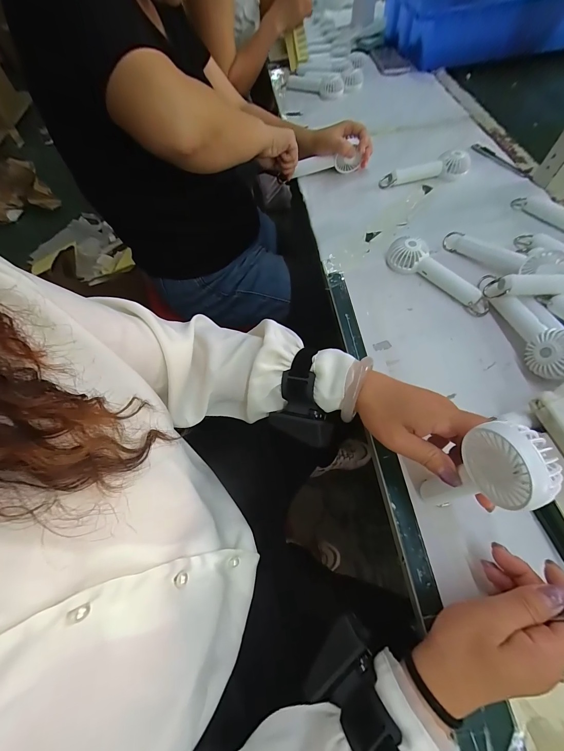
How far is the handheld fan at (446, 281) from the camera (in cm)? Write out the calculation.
Edges: (387, 249), (488, 305)
Real size ≈ 16.6 cm
Size in the image = √((488 - 387)² + (305 - 249)²) = 115 px
Focal length ≈ 300 px
Depth = focal length · real size / size in the image = 300 · 16.6 / 115 = 43.3 cm
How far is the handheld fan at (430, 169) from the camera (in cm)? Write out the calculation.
Edges: (380, 188), (470, 157)
Real size ≈ 17.6 cm
Size in the image = √((470 - 380)² + (188 - 157)²) = 95 px
Depth = focal length · real size / size in the image = 300 · 17.6 / 95 = 55.6 cm
